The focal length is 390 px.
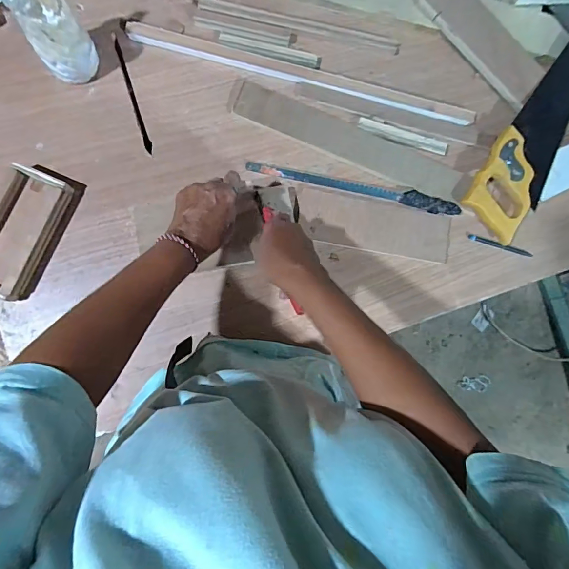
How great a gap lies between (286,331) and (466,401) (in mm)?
1106

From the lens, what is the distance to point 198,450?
0.703ft

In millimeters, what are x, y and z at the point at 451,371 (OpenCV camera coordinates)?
(583, 302, 1358)

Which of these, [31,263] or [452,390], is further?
[452,390]

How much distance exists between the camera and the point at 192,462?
0.21 metres

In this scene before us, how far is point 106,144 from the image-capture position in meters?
0.53

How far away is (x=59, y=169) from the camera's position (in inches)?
20.50

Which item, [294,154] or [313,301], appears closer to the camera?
[313,301]

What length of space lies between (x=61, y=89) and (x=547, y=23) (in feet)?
2.39

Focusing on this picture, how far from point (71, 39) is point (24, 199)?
20.1 cm

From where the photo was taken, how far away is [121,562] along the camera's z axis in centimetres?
17.1

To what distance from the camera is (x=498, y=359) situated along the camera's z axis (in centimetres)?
137.4

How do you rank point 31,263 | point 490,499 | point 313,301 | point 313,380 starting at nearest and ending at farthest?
point 490,499 < point 313,301 < point 313,380 < point 31,263

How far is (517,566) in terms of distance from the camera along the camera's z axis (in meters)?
0.17

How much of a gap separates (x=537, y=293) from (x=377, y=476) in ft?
4.79

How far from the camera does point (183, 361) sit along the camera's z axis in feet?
1.53

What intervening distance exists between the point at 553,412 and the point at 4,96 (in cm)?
175.8

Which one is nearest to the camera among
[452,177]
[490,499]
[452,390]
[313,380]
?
[490,499]

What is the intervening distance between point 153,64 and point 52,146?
178 mm

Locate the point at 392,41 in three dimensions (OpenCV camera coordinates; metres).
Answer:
(0.162, -0.366, 0.582)

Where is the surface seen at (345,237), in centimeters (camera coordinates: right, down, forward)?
(8.6, -6.7, 54.9)

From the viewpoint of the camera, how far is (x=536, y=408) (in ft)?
4.59

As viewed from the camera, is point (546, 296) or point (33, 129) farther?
point (546, 296)
